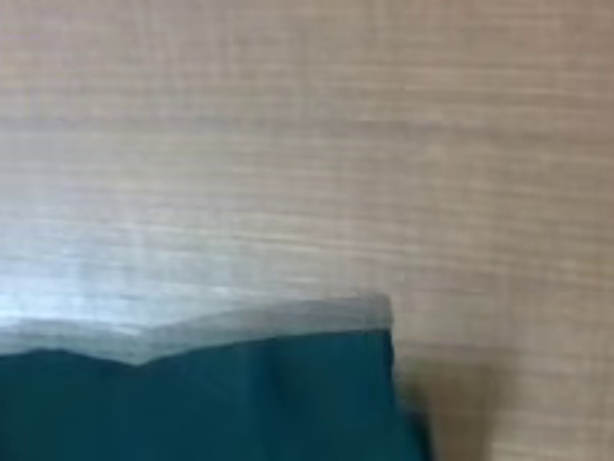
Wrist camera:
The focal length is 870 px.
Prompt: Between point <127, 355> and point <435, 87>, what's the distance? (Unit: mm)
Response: 93 mm

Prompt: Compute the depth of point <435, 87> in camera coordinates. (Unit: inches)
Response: 7.9 in

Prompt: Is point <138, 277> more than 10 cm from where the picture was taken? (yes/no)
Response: Yes

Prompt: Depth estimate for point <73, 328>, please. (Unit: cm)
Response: 20.8 cm

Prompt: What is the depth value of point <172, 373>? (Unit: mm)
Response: 191 mm

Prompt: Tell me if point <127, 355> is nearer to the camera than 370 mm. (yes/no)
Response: Yes

